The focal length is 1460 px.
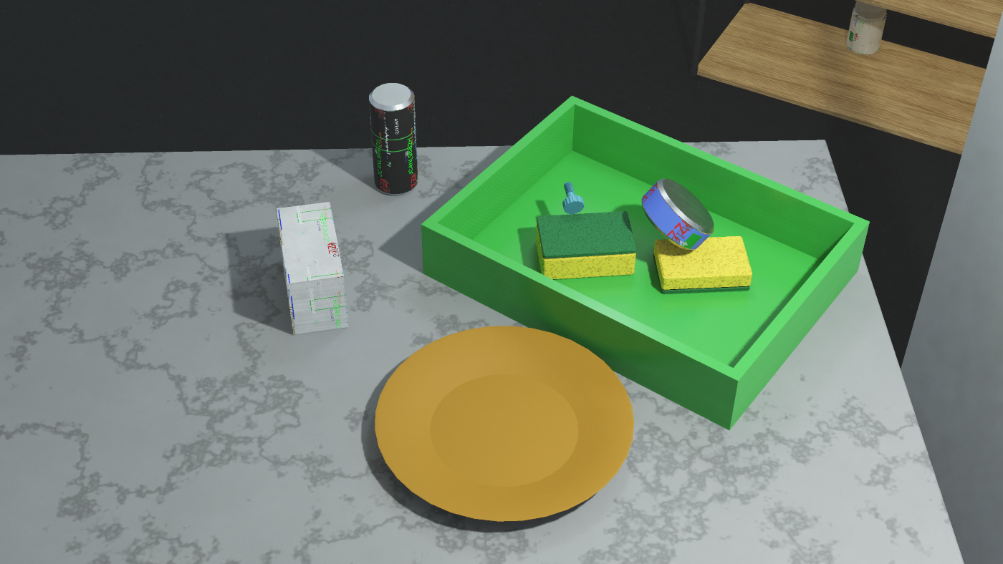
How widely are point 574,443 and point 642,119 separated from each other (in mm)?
1687

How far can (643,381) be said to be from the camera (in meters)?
1.536

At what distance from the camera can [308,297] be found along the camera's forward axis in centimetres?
155.8

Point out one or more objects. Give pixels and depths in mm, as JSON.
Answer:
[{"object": "plate", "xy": [504, 423], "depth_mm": 1496}, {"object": "can", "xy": [393, 138], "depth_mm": 1703}]

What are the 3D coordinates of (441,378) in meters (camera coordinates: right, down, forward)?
(-0.063, 0.102, 1.534)

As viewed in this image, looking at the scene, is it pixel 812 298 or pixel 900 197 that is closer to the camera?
pixel 812 298

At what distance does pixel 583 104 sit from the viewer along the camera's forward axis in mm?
1779

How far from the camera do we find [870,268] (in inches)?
107.78

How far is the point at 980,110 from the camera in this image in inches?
71.83

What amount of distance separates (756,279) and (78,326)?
759 mm

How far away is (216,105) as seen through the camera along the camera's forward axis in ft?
10.152

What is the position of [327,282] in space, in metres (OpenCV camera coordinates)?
(-0.186, 0.000, 1.549)

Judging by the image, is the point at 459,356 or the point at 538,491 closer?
the point at 538,491

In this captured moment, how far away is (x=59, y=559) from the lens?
4.506ft

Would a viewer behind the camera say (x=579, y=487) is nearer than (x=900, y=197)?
Yes

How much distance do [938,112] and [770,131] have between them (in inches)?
14.43

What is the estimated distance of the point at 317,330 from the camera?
1594 mm
